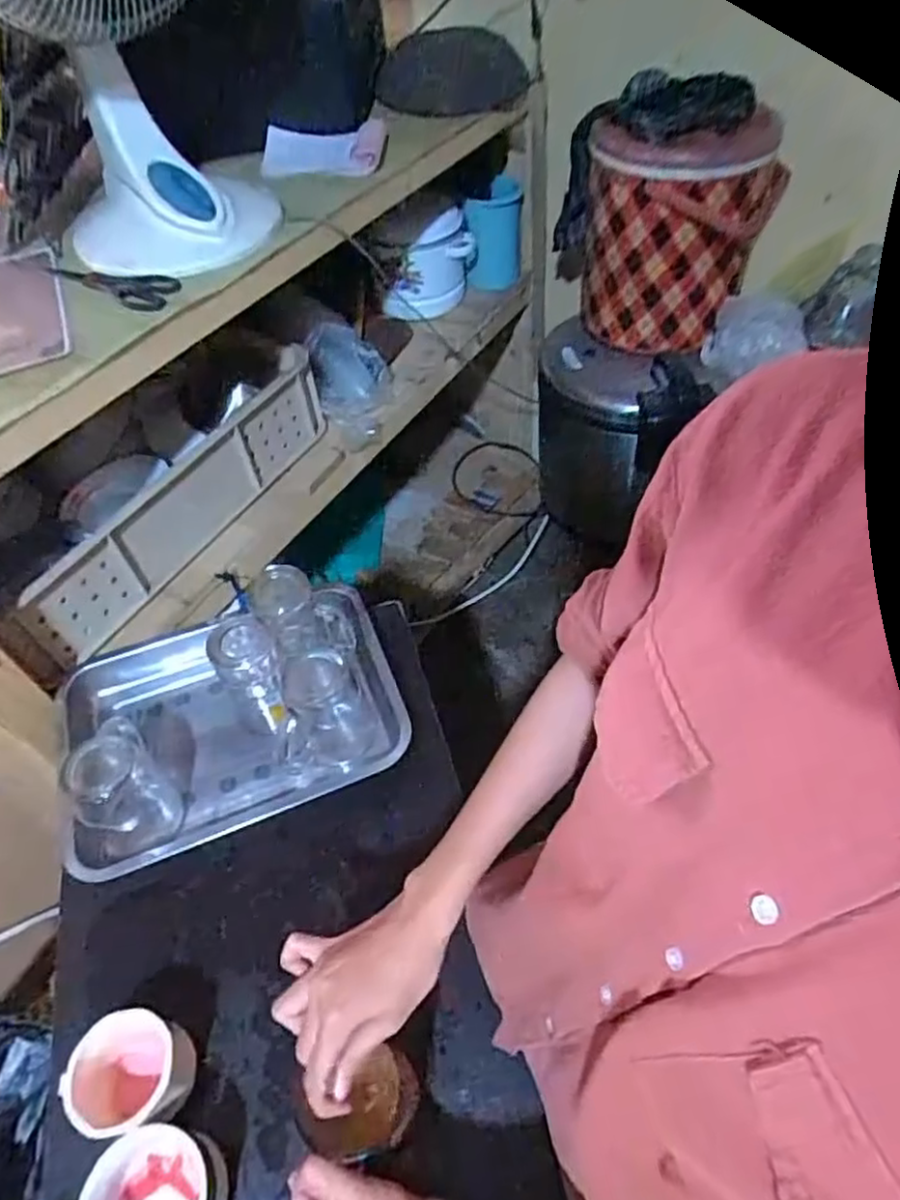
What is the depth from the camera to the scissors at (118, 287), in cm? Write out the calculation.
Edge pixels: (44, 269), (180, 281)
True size across the view ~ 16.3 cm
Size in the image = sqrt((180 - 44)**2 + (281 - 269)**2) = 137 px
Focal length ~ 690 px
Distance from the camera = focal length * true size / size in the image = 690 * 16.3 / 137 = 82.1 cm
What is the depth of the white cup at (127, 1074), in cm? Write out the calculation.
Edge pixels: (59, 1079), (195, 1079)
True size across the view ~ 10.5 cm
Size in the image = 195 - 59 = 136 px
Distance from the camera = focal length * true size / size in the image = 690 * 10.5 / 136 = 53.3 cm
